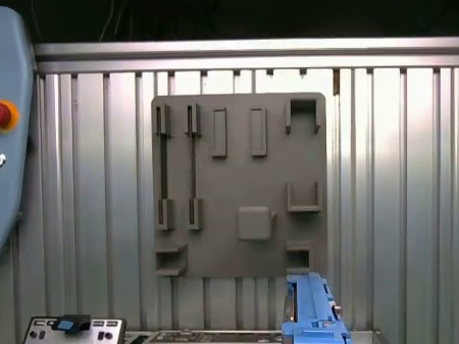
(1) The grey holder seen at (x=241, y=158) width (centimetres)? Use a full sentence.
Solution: Edge to edge, the grey holder seen at (x=241, y=158) spans 20.1 cm.
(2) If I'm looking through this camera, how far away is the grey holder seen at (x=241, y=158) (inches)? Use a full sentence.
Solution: The grey holder seen at (x=241, y=158) is at a depth of 18.7 in.
